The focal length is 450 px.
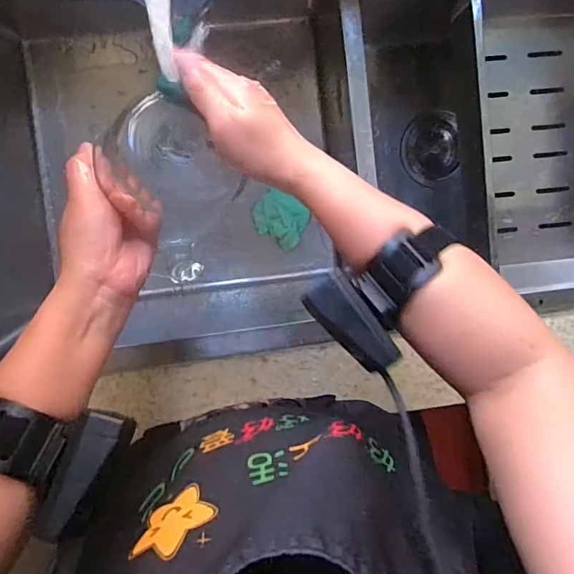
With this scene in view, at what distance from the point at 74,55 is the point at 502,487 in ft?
2.121

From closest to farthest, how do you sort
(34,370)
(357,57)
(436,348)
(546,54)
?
(436,348) → (34,370) → (357,57) → (546,54)

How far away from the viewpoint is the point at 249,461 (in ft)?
1.054

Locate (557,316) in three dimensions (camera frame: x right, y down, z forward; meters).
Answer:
(0.291, 0.027, 0.489)

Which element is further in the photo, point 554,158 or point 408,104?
point 408,104

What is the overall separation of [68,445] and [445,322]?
0.245m

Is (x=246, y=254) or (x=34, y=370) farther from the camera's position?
(x=246, y=254)

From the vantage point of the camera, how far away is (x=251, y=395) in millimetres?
495

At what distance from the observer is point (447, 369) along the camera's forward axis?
0.292m

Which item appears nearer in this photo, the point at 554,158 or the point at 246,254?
the point at 554,158

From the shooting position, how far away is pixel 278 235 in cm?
63.2

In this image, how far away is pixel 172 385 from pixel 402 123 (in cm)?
45.0

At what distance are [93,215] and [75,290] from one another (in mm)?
54

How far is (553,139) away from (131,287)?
49.4cm

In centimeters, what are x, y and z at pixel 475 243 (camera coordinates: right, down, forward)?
(20.3, -5.1, 47.6)

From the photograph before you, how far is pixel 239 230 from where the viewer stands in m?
0.652

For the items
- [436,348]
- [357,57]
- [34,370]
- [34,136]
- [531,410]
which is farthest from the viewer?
[34,136]

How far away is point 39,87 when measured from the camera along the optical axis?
0.574 meters

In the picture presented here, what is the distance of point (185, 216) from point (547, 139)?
0.472 meters

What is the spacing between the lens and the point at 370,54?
58.2 cm

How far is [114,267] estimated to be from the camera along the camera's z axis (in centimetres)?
33.7

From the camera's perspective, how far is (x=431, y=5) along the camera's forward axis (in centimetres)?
52.6

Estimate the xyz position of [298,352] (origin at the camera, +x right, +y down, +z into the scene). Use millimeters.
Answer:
(14, 61, 489)
